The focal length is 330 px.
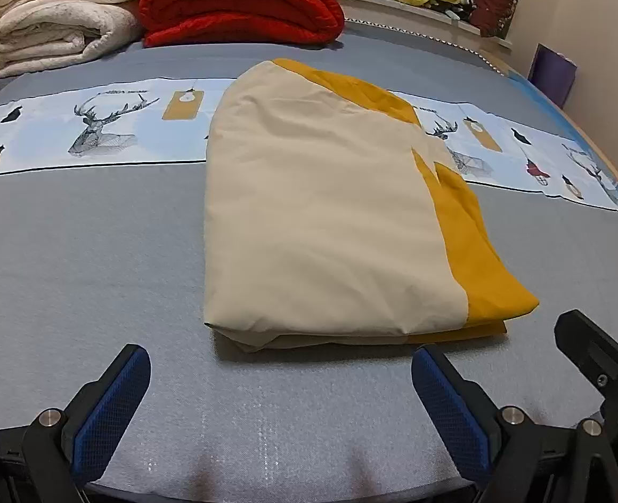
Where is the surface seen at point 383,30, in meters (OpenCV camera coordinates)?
(0.331, -0.914, 1.121)

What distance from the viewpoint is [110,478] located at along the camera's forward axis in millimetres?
170

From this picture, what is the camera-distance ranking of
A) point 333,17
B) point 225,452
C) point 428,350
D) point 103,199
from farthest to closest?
point 333,17 > point 103,199 > point 225,452 > point 428,350

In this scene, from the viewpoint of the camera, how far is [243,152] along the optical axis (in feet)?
1.001

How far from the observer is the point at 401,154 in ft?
1.130

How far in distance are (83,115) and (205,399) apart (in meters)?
0.554

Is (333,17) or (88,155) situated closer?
(88,155)

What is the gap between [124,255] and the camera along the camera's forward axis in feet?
0.987

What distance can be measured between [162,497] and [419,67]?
3.551ft

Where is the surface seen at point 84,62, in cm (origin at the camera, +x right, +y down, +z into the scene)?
(-61.1, -53.4, 64.3)

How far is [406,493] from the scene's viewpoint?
199 millimetres

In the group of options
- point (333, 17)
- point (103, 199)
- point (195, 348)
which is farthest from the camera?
point (333, 17)

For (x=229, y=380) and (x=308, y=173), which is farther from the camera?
(x=308, y=173)

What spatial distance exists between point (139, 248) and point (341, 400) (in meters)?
0.245

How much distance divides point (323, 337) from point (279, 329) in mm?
47

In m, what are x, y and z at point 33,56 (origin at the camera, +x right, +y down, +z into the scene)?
(-0.816, -0.602, 0.595)

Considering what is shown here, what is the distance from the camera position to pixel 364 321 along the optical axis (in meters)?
0.227

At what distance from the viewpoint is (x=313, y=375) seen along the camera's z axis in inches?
10.04

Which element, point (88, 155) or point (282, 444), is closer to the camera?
point (282, 444)

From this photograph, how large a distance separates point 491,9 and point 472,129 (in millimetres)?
1063

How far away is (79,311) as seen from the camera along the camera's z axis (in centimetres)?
25.2

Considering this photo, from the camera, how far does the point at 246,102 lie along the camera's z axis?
1.158 feet

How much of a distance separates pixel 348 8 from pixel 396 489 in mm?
1486
